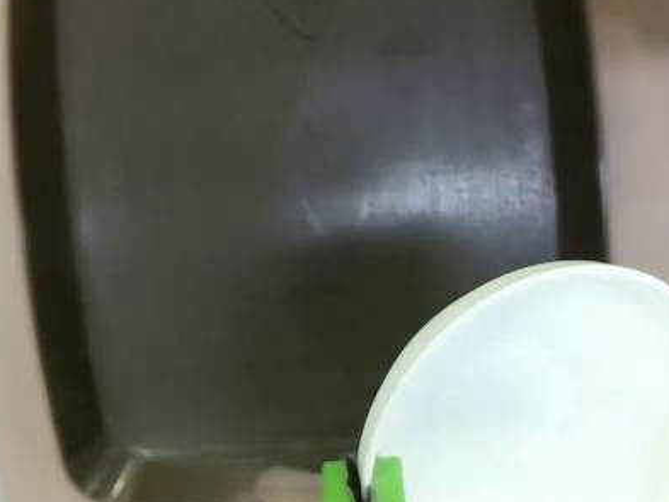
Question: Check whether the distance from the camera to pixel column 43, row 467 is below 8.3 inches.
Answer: No

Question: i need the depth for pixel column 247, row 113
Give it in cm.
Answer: 29.5 centimeters

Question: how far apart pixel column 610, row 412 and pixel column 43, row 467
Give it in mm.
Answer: 313 millimeters

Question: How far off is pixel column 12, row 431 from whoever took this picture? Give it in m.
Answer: 0.319 meters

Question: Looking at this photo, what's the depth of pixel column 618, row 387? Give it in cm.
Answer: 13.9 centimeters

